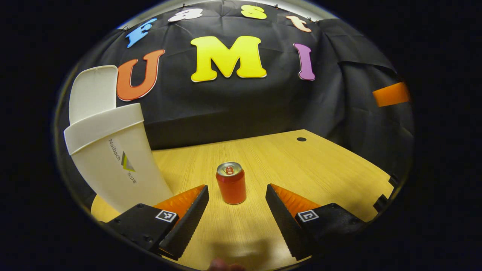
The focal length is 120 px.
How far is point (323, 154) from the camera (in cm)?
41.1
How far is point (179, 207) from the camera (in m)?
0.085
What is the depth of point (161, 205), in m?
0.080
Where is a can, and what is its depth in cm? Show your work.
Pixel: (230, 171)
Edges: (218, 184), (245, 182)
Span in the image = √((245 - 218)² + (184 - 182)²) = 27 px
True span ≈ 5.5 cm
Depth = focal length × true span / span in the image = 120 × 5.5 / 27 = 24.4 cm
